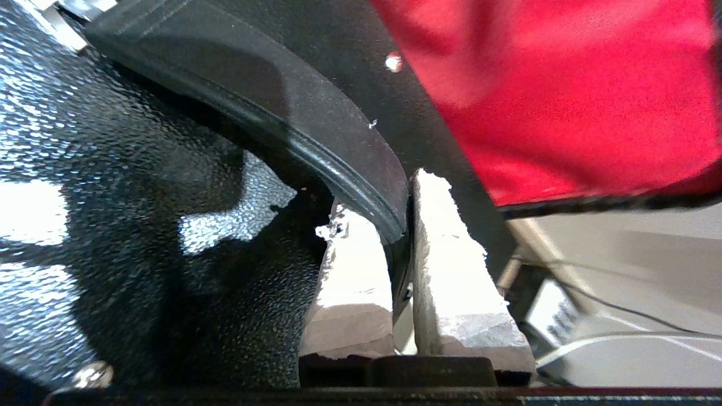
* **farther from camera (point (524, 303) vs point (654, 262)):** Point (524, 303).
* **distance camera to point (571, 370):** 70.2 cm.
* **direct distance point (524, 303)–point (582, 371):** 22.2 cm.
* **range to point (597, 268):** 45.6 cm.
* **point (659, 257)–point (597, 268) distance:** 8.8 cm.
* **range point (654, 262) to point (571, 370):** 42.5 cm.
* **deeper object, point (659, 257) vs point (582, 371):** Point (582, 371).
